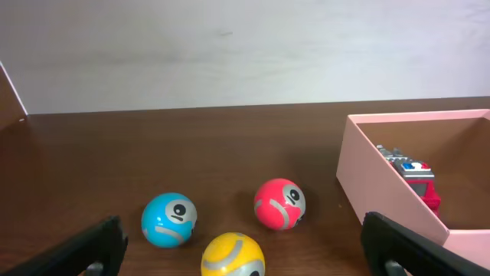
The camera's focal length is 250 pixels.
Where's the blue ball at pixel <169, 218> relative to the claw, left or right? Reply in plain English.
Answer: With the gripper as reference, the blue ball at pixel <169, 218> sits to the left.
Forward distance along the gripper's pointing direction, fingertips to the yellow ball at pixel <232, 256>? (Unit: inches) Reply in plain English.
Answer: Moving straight along its axis, the tool tip reaches the level of the yellow ball at pixel <232, 256> after 2.9 inches.
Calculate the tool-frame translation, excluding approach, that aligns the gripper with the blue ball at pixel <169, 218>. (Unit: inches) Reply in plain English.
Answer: Aligning the claw with the blue ball at pixel <169, 218> in the tool frame takes 3.0 inches left and 4.3 inches down.
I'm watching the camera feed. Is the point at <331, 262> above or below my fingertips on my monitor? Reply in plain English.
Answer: In the shot, the point at <331, 262> is below the fingertips.
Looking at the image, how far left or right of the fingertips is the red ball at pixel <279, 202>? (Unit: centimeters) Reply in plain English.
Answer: To line the gripper up with the red ball at pixel <279, 202>, it needs to move 3.7 centimeters right.
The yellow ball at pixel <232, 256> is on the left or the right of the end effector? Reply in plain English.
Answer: With respect to the fingers, the yellow ball at pixel <232, 256> is located on the left.
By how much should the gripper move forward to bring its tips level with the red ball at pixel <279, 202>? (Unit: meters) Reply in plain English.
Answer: In the pointing direction, the distance still to close between the jaws and the red ball at pixel <279, 202> is 0.140 meters.
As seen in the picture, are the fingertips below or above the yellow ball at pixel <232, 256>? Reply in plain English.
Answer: The fingertips appear above the yellow ball at pixel <232, 256> in the picture.
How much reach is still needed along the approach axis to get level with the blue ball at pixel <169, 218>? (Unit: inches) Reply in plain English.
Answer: For the fingertips to be even with the blue ball at pixel <169, 218>, the arm must advance 4.7 inches.
